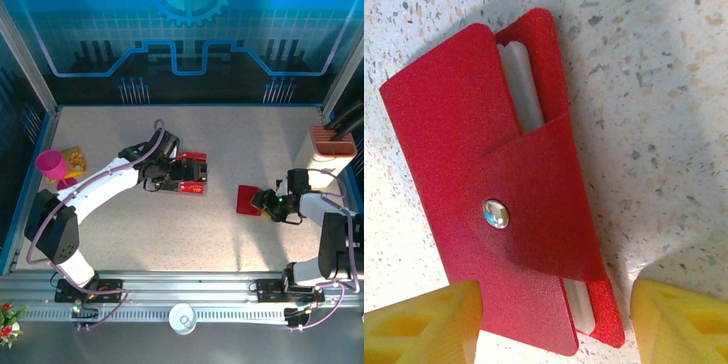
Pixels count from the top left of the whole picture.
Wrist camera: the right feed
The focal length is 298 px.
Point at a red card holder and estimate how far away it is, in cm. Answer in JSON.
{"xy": [505, 190], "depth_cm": 8.9}
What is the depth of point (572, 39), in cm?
8.0
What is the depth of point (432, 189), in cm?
11.5
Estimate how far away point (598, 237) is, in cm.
9.4
